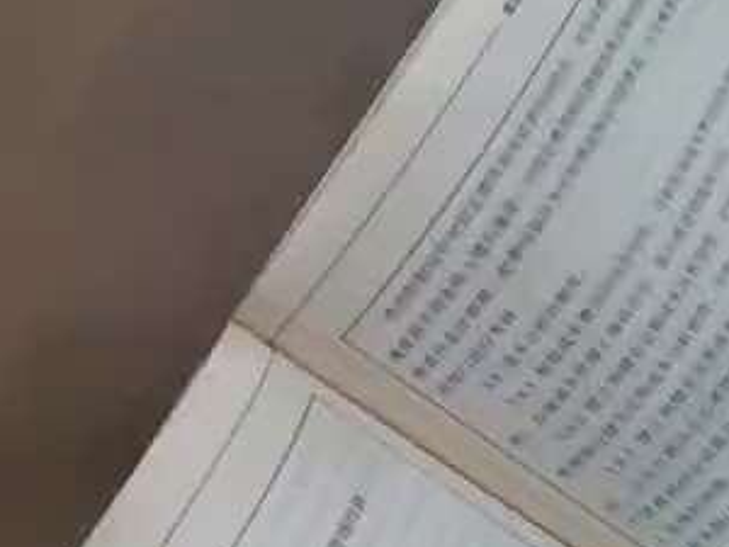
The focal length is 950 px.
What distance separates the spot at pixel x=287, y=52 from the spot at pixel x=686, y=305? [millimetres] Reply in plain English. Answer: Going straight from the spot at pixel x=287, y=52 to the spot at pixel x=686, y=305 covers 111mm.
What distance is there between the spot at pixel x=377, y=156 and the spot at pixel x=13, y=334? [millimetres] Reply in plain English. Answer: The spot at pixel x=13, y=334 lies at a distance from the spot at pixel x=377, y=156 of about 92mm.
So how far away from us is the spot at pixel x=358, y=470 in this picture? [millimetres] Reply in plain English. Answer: The spot at pixel x=358, y=470 is at a depth of 198mm.
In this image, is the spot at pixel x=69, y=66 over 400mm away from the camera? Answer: no
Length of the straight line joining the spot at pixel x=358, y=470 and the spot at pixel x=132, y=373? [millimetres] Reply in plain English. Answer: The actual distance between the spot at pixel x=358, y=470 and the spot at pixel x=132, y=373 is close to 58mm.
